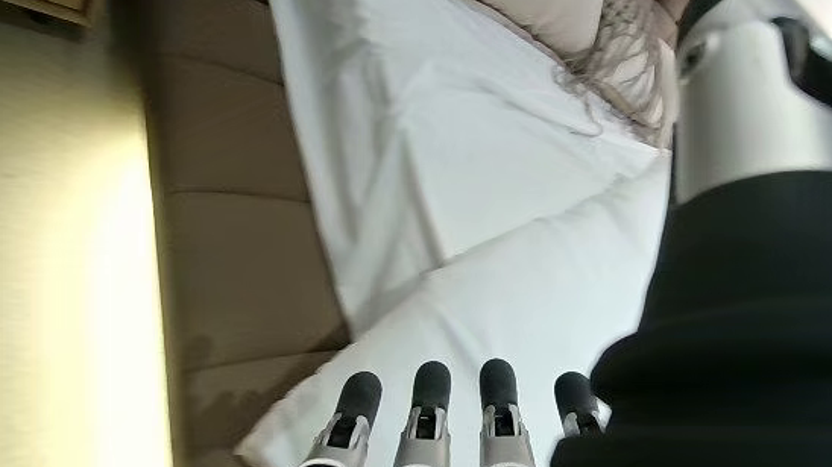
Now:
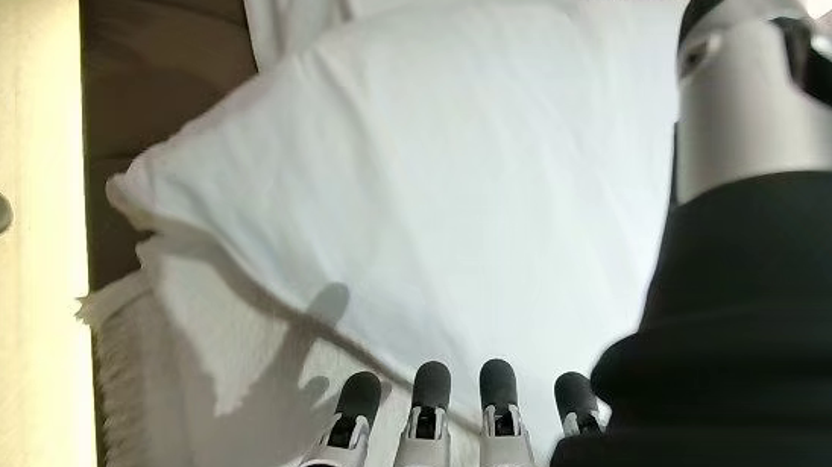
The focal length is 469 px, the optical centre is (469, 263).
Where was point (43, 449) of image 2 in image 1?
out of view
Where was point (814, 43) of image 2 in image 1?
on the gripper
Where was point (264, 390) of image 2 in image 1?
out of view
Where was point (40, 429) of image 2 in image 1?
out of view
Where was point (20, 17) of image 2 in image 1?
[65, 173]
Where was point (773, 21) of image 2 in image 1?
on the gripper
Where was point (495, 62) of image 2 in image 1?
[573, 292]
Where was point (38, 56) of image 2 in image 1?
[84, 214]
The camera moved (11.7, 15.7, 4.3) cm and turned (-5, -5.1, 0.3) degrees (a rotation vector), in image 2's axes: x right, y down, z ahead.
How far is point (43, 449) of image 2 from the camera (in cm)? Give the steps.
In image 1: out of view, so can't triangulate
Estimated depth ~ 49.1 cm
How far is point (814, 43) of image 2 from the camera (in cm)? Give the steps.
In image 1: it moves with the camera, so can't triangulate
Estimated depth ~ 6.8 cm
